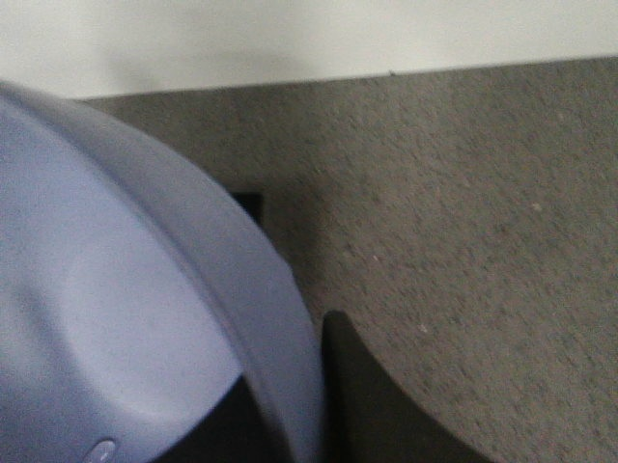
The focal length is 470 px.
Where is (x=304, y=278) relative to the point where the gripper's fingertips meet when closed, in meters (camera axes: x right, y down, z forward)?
(-0.007, 0.012, 0.247)

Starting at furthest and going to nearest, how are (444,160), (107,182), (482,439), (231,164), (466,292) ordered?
(231,164) → (444,160) → (466,292) → (482,439) → (107,182)

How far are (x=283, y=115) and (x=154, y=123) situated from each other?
12.1 cm

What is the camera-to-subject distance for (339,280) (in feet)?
1.177

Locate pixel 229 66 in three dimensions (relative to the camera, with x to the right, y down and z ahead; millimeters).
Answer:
(-70, -130, 397)

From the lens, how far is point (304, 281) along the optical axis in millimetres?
364

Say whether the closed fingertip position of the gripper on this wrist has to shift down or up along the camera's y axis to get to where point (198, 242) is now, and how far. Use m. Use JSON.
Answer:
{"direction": "up", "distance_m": 0.028}

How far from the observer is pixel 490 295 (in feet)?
1.100

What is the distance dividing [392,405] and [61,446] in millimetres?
130

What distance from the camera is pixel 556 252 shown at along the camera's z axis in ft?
1.099

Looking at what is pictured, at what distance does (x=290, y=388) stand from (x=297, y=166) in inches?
12.62

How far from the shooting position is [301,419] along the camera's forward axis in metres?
0.078

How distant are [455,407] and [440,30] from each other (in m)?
0.269

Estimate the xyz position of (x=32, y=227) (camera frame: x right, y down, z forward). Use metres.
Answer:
(-0.089, 0.002, 0.151)

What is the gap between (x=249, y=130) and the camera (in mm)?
412

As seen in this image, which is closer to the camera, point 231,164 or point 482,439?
point 482,439

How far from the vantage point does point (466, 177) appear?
0.362m

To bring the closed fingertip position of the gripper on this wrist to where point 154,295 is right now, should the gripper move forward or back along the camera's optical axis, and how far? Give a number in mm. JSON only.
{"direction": "forward", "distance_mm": 39}

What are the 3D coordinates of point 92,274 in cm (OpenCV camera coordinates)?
(-7.4, 1.8, 16.0)

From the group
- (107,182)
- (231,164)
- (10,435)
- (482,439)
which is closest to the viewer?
(107,182)

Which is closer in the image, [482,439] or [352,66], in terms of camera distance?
[482,439]

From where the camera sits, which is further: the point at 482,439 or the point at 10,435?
the point at 482,439

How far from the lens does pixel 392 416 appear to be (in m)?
0.072

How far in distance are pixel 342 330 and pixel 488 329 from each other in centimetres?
25.8

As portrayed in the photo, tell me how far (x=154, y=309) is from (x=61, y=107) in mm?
81

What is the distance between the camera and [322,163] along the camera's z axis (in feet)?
1.277

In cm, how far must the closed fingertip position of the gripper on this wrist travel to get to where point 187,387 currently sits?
5.8
